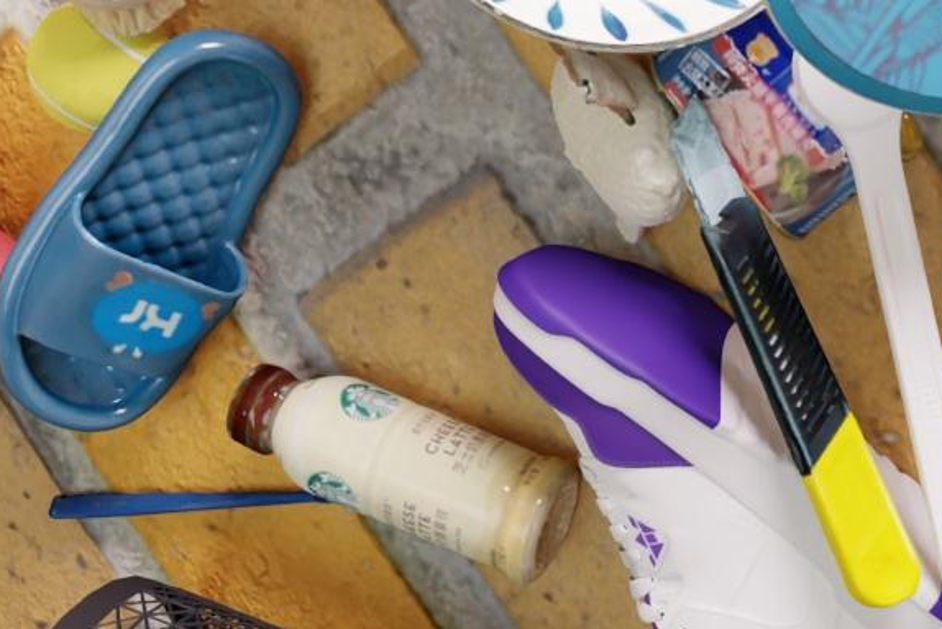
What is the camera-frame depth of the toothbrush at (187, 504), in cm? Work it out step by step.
Edges: (50, 504), (323, 502)
Real size parallel to the image plane ≈ 13.7 cm
Size in pixels = √((323 − 50)² + (504 − 502)²) = 273 px
Focal length ≈ 1510 px
Depth = focal length × real size ÷ size in pixels = 1510 × 13.7 ÷ 273 = 75.8 cm
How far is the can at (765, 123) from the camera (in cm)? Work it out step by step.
Edges: (682, 46), (809, 233)
Real size parallel to the image plane ≈ 9.0 cm
Size in pixels = √((809 − 682)² + (233 − 46)²) = 226 px
Depth = focal length × real size ÷ size in pixels = 1510 × 9.0 ÷ 226 = 60.1 cm
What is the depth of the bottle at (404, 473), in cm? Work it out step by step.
Edges: (235, 394), (568, 531)
Real size parallel to the image plane ≈ 16.5 cm
Size in pixels = √((568 − 235)² + (531 − 394)²) = 360 px
Depth = focal length × real size ÷ size in pixels = 1510 × 16.5 ÷ 360 = 69.2 cm
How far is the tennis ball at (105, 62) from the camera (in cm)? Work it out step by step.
Edges: (162, 29), (81, 131)
Real size parallel to the image plane ≈ 6.1 cm
Size in pixels = √((162 − 81)² + (131 − 29)²) = 130 px
Depth = focal length × real size ÷ size in pixels = 1510 × 6.1 ÷ 130 = 70.9 cm
